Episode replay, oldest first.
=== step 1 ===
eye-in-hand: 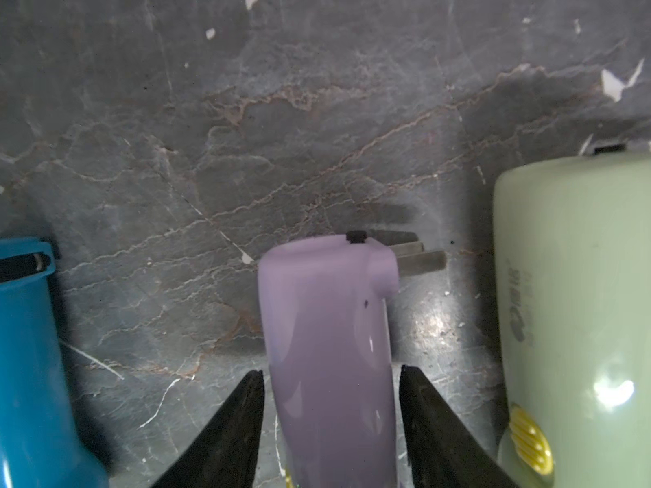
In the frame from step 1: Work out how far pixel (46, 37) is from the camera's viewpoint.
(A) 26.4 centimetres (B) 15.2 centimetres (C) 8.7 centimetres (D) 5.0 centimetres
C
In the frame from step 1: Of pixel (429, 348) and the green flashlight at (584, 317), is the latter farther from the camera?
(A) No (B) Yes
A
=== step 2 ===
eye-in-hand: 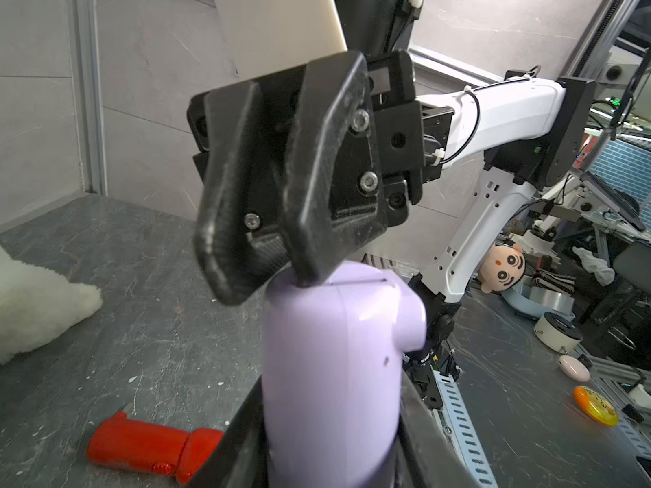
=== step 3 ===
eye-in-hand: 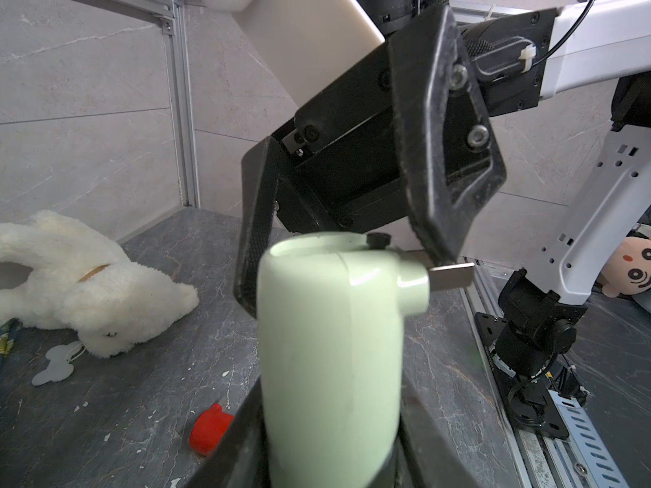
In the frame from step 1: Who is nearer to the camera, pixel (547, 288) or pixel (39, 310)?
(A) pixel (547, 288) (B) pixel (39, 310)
A
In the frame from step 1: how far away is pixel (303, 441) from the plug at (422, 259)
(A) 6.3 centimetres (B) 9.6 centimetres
A
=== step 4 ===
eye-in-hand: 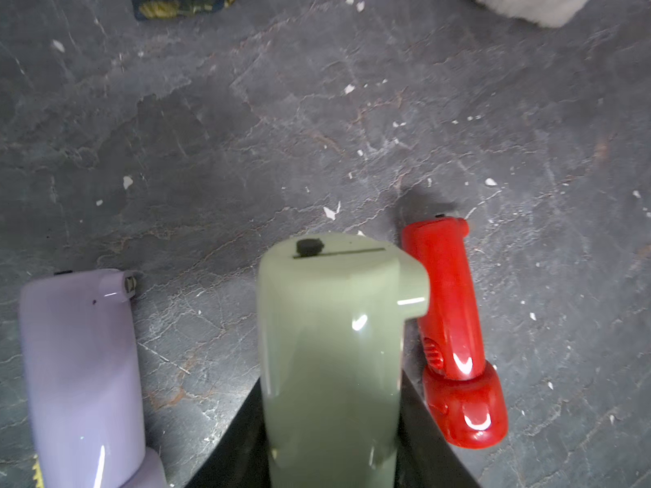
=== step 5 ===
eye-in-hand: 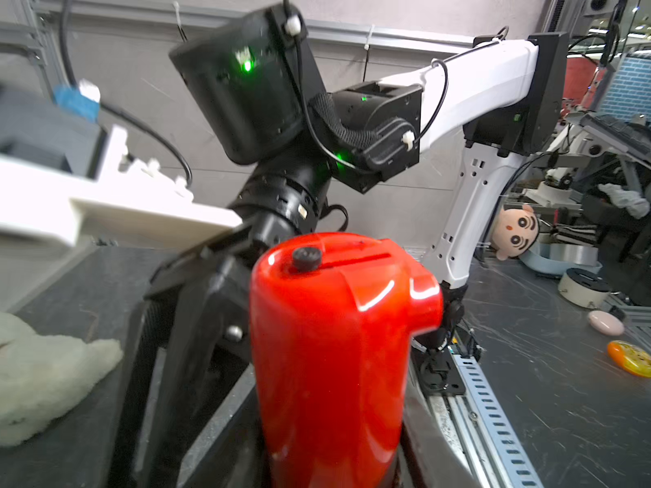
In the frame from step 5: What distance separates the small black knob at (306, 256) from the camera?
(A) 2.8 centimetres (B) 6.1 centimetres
B
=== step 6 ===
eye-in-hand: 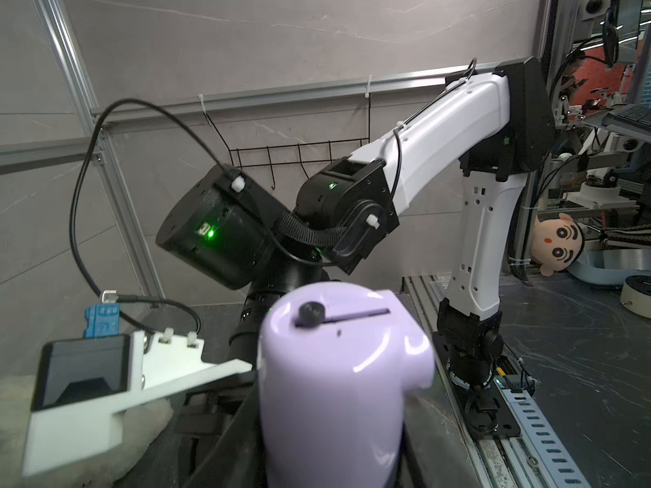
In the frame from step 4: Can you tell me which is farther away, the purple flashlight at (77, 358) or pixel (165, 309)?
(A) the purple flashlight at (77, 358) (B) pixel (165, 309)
B
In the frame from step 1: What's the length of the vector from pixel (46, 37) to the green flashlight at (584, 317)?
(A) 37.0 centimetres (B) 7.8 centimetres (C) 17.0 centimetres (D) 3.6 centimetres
C
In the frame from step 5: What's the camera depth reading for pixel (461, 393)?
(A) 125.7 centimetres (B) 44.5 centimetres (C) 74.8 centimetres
B
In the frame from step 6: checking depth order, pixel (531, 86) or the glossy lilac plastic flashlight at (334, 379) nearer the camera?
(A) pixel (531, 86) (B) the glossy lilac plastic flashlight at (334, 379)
B
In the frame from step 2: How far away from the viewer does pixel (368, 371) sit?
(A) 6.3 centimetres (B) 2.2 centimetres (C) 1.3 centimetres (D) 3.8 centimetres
A
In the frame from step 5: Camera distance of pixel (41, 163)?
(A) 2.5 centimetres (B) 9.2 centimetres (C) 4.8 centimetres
B
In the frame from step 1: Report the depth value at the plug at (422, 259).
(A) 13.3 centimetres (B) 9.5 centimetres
B
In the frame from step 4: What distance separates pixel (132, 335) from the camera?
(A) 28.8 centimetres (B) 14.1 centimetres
B
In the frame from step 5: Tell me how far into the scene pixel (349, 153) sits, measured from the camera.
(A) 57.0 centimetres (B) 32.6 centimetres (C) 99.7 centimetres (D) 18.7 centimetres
D
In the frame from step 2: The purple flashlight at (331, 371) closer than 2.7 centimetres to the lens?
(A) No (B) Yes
A
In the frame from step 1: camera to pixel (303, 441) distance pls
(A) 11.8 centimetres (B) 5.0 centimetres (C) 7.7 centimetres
C
